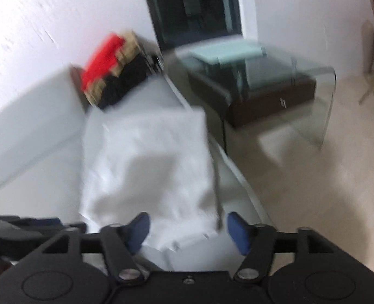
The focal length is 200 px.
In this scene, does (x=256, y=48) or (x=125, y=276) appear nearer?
(x=125, y=276)

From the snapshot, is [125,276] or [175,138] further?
[175,138]

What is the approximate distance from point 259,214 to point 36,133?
0.740 meters

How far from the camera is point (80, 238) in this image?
0.242ft

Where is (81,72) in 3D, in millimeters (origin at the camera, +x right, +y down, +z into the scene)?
(-409, -317, 676)

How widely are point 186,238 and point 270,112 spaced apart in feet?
1.682

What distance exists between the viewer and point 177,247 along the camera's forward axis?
9.73 inches

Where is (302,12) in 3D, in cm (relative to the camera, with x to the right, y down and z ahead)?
(61.8, -78.3, 78.4)

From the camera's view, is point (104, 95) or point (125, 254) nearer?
point (125, 254)

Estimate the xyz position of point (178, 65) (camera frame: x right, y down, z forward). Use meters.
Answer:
(-0.037, -0.357, 0.790)

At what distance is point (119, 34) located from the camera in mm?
656

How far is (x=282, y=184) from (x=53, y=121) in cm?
85.0

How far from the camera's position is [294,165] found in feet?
2.386

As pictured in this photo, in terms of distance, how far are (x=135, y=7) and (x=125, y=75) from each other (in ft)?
1.165

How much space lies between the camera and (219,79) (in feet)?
1.964

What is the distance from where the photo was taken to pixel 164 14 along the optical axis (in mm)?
724

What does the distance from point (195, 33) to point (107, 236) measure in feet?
3.106

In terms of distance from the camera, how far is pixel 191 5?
28.98 inches

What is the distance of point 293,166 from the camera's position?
0.727 m

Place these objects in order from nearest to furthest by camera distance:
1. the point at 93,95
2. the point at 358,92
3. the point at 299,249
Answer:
the point at 299,249
the point at 93,95
the point at 358,92

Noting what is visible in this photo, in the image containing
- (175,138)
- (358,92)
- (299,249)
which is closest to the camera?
(299,249)

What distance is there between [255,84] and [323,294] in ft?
1.894

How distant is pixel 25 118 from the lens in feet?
1.854
